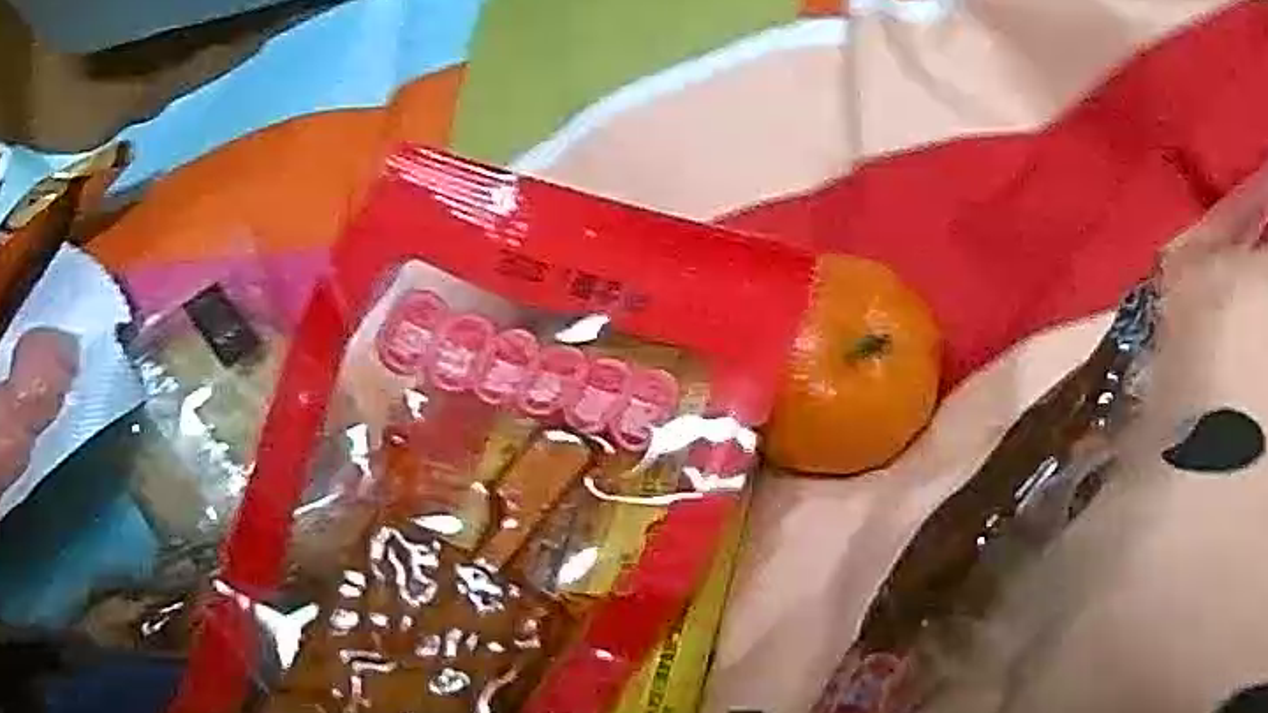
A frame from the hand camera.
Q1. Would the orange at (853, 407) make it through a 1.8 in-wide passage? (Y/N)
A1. Y

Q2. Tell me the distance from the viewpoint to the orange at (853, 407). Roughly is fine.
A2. 20 cm from the camera.

